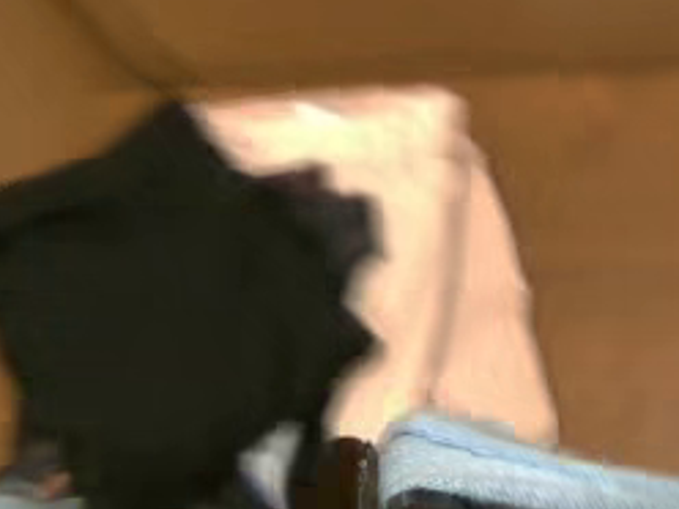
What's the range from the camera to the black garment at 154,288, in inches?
19.6 inches
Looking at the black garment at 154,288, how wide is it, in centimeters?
18.3 centimeters
